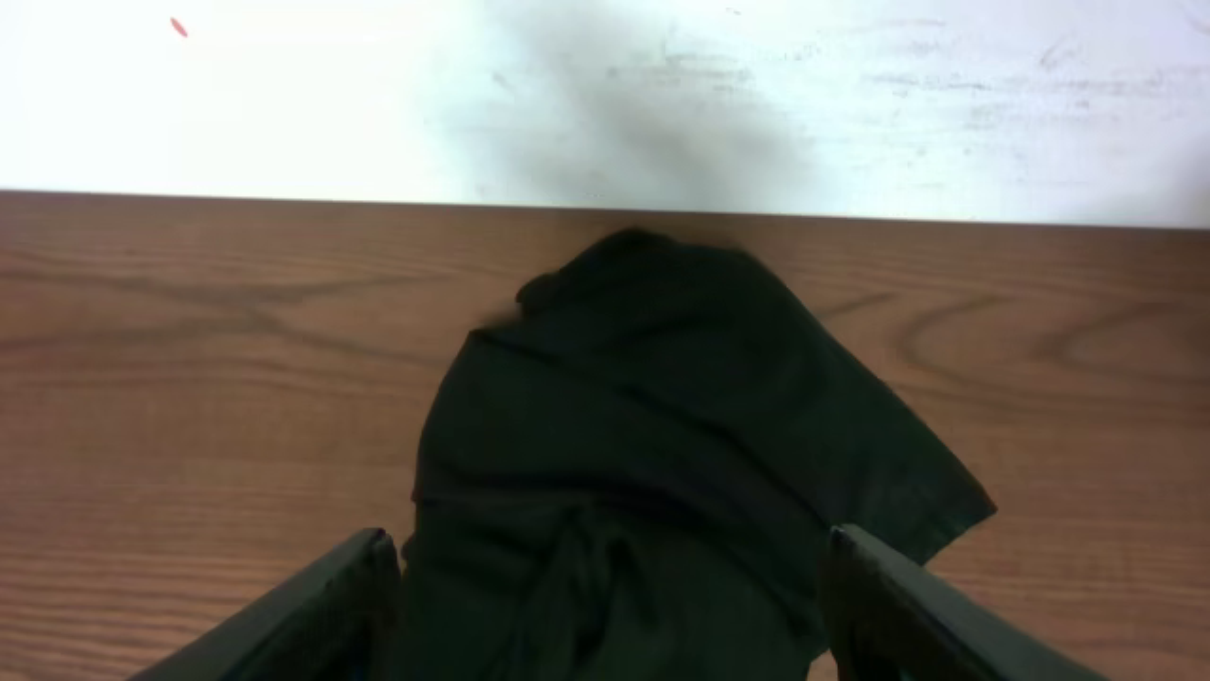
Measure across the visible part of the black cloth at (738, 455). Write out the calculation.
Real size ≈ 35.4 cm
Opposite edges: (420, 455), (951, 455)
Size in pixels = 951 - 420 = 531 px
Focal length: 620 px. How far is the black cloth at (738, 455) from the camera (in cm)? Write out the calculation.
Depth = focal length × real size / size in pixels = 620 × 35.4 / 531 = 41.3 cm
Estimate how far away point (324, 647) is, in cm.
7.5
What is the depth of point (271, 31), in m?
0.343
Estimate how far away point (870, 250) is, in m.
0.475
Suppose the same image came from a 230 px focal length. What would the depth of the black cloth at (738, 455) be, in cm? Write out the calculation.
Depth = focal length × real size / size in pixels = 230 × 35.4 / 531 = 15.3 cm
